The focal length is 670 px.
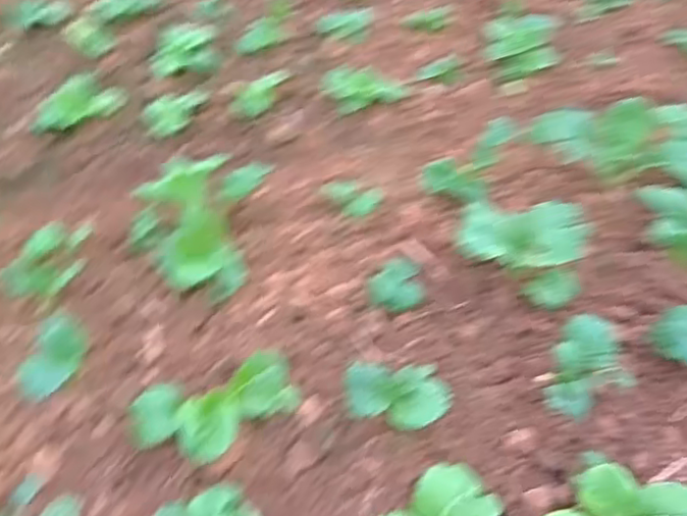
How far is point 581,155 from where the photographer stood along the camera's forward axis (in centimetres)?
176.8

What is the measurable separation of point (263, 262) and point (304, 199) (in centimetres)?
35.7

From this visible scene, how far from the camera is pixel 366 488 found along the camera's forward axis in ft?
3.91

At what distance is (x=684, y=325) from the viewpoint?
1334mm

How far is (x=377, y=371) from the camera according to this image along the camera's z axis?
1.29 meters

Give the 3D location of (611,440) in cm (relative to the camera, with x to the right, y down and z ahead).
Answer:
(51.6, 35.1, 129.0)

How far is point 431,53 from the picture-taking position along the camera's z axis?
235.3 centimetres

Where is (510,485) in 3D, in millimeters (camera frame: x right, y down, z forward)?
(303, 415, 1218)

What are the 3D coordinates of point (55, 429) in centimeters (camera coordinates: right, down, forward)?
(-53.7, 32.0, 124.8)

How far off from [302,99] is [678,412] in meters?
1.38

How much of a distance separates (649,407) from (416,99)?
48.07 inches

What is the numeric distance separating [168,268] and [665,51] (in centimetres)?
191.7

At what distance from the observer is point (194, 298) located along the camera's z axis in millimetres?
1486

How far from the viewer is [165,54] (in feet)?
6.88

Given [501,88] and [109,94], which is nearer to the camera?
[109,94]

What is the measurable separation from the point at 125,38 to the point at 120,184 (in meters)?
0.69

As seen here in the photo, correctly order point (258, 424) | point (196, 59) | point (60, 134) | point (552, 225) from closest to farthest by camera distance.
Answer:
point (258, 424), point (552, 225), point (60, 134), point (196, 59)

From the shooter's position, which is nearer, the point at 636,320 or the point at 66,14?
the point at 636,320

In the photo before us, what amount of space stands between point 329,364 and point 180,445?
0.36 meters

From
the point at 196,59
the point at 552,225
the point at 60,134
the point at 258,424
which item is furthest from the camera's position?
the point at 196,59

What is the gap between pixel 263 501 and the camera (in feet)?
3.88

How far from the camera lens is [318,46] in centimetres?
235.1

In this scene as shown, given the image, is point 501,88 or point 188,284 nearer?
point 188,284
